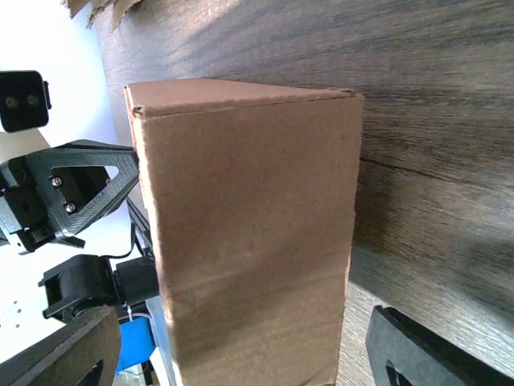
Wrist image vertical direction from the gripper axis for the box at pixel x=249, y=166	up
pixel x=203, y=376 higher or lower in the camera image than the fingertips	lower
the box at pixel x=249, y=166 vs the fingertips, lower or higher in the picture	higher
